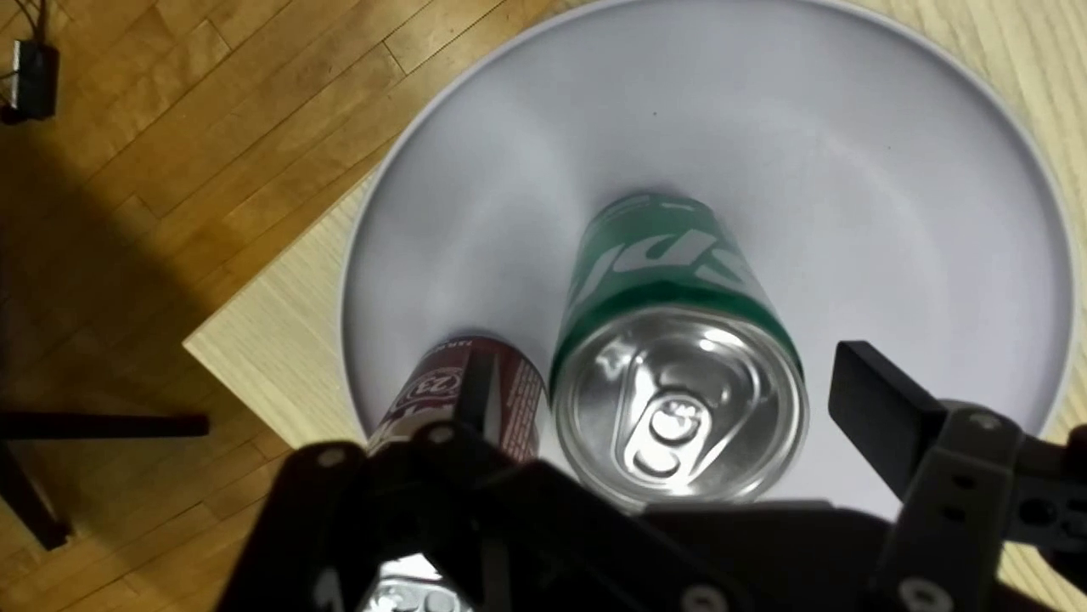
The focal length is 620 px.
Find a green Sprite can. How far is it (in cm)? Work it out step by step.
Position in the image: (677, 381)
Opposite edges: (554, 360), (789, 339)
Size in the image = sqrt((789 - 554)^2 + (360 - 339)^2) = 236 px
True size: about 4.9 cm
Depth = focal length * true size / size in the image = 620 * 4.9 / 236 = 12.9 cm
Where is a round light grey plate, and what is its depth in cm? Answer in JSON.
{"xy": [779, 109], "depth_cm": 20.5}
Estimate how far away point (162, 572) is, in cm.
138.2
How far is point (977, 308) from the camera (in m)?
0.222
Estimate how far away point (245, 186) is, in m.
1.012
